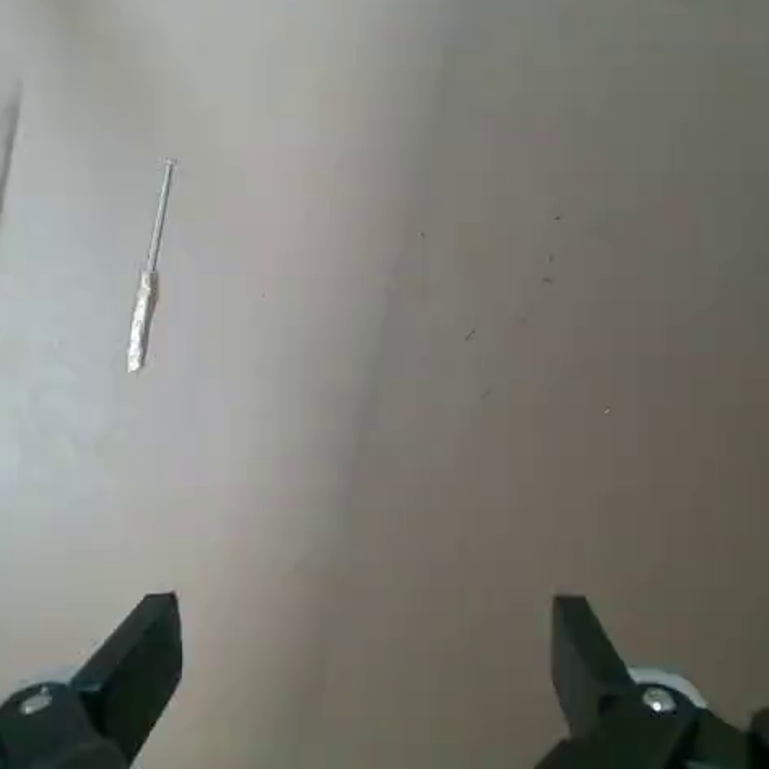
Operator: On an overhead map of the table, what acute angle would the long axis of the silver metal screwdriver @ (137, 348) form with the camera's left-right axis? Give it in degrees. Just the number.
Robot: 80
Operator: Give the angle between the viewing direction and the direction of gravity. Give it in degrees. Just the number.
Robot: 6
